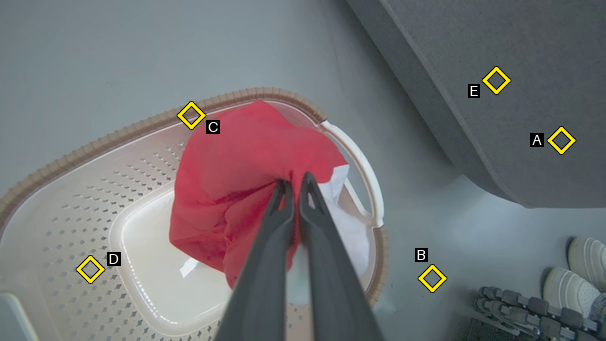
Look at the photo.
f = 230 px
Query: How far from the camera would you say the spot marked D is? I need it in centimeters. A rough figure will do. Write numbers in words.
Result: twenty-four centimetres
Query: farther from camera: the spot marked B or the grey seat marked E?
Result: the spot marked B
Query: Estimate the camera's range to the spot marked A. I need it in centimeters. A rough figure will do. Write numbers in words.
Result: twenty-three centimetres
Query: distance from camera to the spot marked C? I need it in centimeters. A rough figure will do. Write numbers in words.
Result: twenty-one centimetres
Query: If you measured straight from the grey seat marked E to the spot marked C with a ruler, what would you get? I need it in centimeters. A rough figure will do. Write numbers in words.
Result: thirty-three centimetres
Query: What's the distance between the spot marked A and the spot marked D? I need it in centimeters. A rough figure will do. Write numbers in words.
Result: fifty-three centimetres
